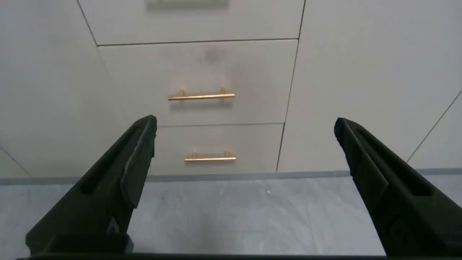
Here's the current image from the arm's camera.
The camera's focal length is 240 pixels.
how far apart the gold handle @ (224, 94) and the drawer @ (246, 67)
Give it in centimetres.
7.8 cm.
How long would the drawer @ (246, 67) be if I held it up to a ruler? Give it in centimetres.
40.1 cm.
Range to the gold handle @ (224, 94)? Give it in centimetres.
54.4 cm.
